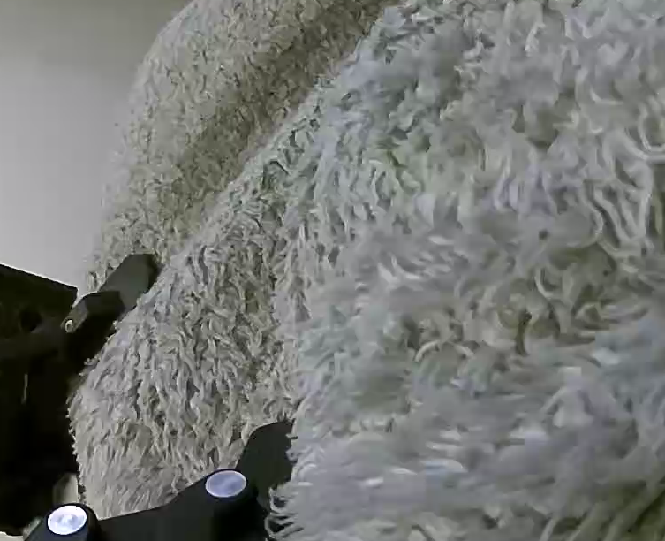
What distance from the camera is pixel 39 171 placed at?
5.971 feet

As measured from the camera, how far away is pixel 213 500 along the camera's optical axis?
0.09 meters

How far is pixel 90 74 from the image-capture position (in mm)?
2002

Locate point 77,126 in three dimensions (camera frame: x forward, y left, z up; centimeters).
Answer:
(194.1, 101.7, 54.2)

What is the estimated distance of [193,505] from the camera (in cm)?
8.6

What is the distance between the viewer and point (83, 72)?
198.7 centimetres

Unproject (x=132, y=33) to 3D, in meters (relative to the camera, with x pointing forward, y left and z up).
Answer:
(2.104, 0.891, 0.997)

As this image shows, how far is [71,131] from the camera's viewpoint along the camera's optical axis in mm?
1922

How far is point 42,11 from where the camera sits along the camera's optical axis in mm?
1912

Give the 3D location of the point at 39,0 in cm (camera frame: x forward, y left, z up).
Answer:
(190.6, 130.4, 111.5)

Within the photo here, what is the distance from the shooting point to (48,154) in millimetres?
1854

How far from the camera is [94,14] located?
2040 millimetres
